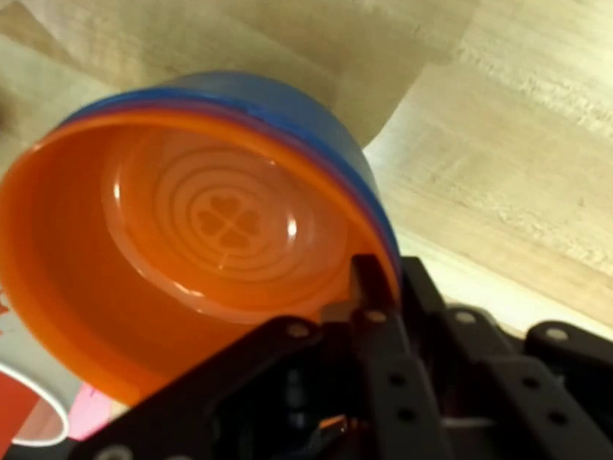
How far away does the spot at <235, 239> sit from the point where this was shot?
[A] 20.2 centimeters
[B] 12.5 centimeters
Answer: A
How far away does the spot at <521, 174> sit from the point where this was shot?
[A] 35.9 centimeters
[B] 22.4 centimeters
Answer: B
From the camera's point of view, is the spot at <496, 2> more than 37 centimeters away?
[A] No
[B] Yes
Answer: A
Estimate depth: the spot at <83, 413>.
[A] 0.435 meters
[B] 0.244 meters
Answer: A
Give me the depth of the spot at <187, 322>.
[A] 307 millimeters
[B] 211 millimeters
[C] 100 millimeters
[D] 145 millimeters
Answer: B
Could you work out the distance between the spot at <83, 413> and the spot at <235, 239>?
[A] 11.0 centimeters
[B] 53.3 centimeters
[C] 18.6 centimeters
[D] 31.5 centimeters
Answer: D
